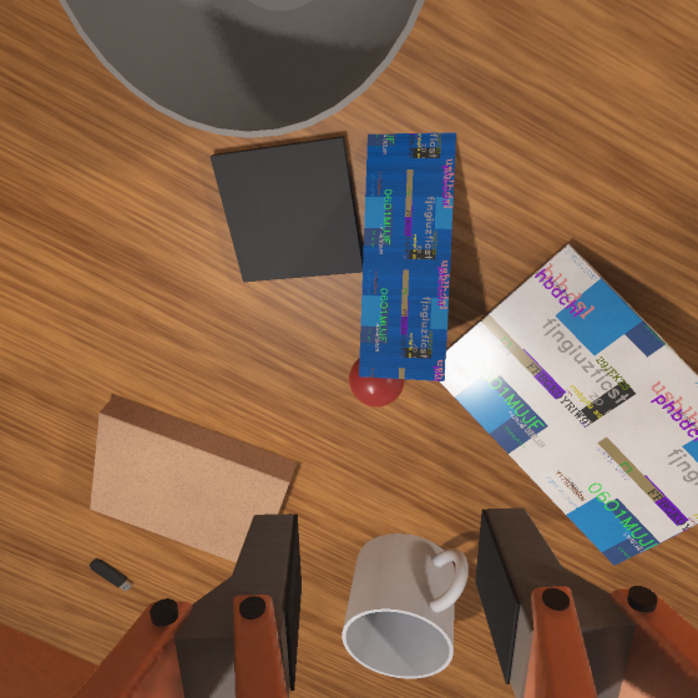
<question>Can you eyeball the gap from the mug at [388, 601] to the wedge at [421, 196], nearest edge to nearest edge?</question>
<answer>189 mm</answer>
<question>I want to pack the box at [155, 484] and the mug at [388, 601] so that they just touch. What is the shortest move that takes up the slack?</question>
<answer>83 mm</answer>
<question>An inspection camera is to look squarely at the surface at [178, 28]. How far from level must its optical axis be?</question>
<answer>38 deg</answer>
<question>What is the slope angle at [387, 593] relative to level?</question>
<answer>90 deg</answer>
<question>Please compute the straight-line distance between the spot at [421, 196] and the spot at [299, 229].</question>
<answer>84 mm</answer>
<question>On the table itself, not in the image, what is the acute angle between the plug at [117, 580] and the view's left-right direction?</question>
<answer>42 deg</answer>
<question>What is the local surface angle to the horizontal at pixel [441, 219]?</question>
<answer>26 deg</answer>
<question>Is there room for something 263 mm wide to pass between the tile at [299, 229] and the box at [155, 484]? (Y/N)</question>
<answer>N</answer>
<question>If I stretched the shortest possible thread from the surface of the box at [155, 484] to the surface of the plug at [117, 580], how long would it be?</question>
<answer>107 mm</answer>
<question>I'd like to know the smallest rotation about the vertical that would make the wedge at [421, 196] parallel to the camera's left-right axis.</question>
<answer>87 deg</answer>
